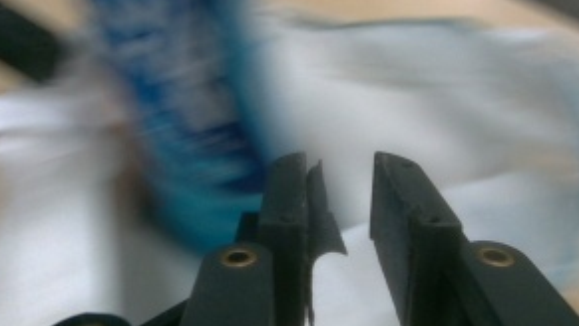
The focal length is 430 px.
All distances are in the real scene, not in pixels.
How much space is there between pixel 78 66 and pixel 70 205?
7.6 cm

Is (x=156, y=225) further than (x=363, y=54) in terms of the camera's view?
No

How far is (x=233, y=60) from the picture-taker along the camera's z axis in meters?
0.149

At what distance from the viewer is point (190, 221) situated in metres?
0.207

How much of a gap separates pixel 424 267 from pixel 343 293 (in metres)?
0.146

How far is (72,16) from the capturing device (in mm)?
401

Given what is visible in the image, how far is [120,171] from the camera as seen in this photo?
0.261 metres

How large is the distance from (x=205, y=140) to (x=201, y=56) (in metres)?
0.035

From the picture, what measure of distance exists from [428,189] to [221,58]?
9.0 cm

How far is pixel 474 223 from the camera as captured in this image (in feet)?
0.796

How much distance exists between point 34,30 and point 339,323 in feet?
0.672

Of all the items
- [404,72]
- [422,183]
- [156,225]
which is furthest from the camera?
[404,72]

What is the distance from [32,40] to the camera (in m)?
0.210

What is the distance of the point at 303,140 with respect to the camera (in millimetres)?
287

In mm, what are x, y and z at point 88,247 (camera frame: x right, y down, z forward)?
(-104, 44, 225)

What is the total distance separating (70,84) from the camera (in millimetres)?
243

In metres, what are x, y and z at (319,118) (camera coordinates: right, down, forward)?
(0.021, -0.031, 0.299)

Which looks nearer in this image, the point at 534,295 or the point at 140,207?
the point at 534,295

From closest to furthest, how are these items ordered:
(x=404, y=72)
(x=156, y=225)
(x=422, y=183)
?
(x=422, y=183) → (x=156, y=225) → (x=404, y=72)

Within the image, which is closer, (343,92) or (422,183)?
(422,183)

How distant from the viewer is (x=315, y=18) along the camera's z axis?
409mm

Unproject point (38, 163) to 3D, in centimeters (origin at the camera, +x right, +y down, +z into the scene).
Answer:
(-14.9, 0.0, 25.8)

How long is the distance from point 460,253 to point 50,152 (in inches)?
10.16
